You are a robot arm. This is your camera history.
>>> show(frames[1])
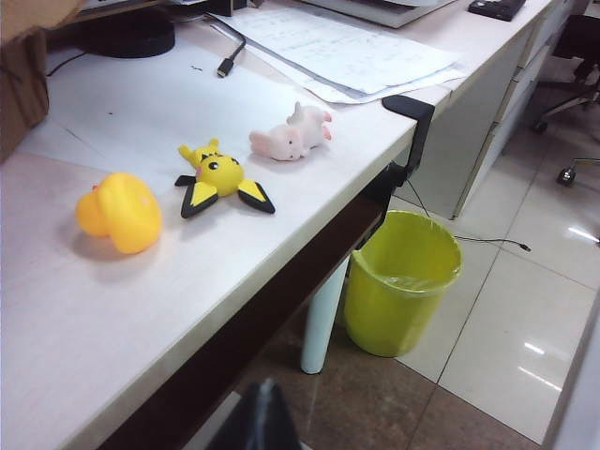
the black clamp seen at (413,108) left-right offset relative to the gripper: Right 11.5 centimetres.
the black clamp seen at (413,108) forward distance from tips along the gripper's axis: 38.7 centimetres.
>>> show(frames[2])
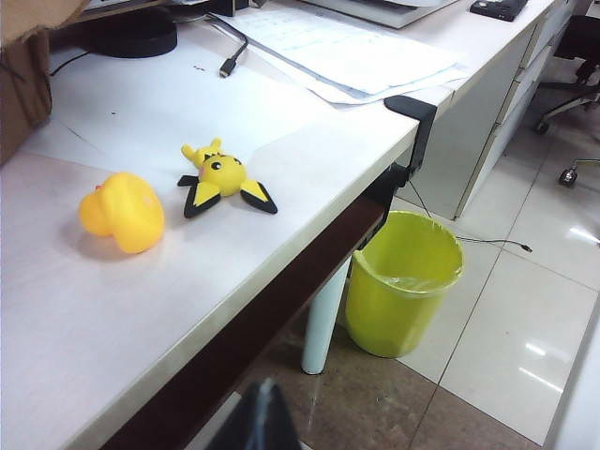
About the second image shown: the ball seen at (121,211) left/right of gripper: Left.
